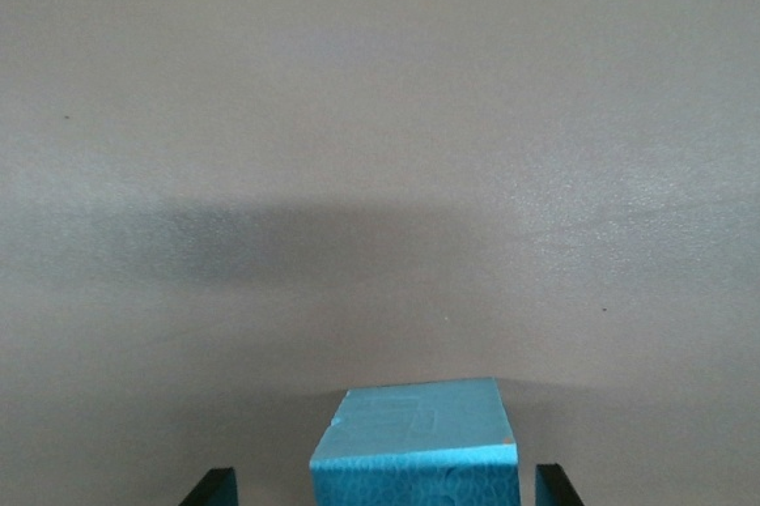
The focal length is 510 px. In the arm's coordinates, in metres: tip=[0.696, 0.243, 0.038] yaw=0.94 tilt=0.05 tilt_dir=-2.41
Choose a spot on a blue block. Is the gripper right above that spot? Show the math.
Blue block: at (419, 493)
Spot straight below the gripper: (388, 472)
Offset right in the picture ≈ 0.011 m
Offset up in the picture ≈ 0.004 m
Picture right, in the arm's axes = (cos(yaw), sin(yaw)) = (cos(0.94), sin(0.94)) = (0.590, 0.808)
Picture up, in the arm's axes = (-sin(yaw), cos(yaw)) = (-0.808, 0.590)
Move = offset right · picture right + offset up · picture up = 0.011 · (0.590, 0.808) + 0.004 · (-0.808, 0.590) = (0.003, 0.011) m
Target = tip + move = (0.696, 0.243) + (0.003, 0.011) = (0.699, 0.254) m
Distance to move = √(0.003² + 0.011²) = 0.011 m
Lined up (within 0.02 m)? 0.011 < 0.02, so yes
